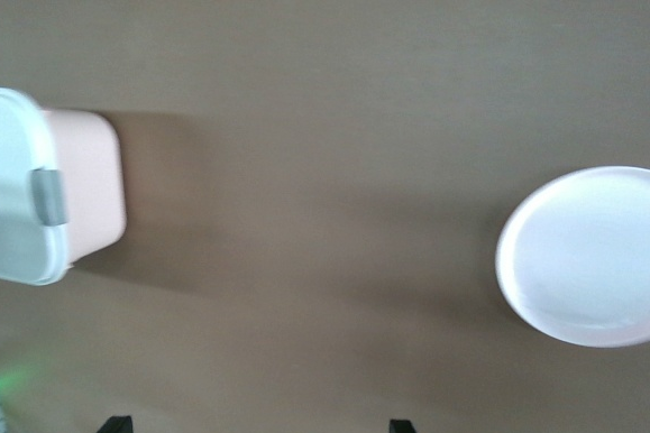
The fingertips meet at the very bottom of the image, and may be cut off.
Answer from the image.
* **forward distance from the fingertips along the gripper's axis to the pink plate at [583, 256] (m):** 0.285
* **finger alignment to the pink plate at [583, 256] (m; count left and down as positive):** -0.313, -0.042
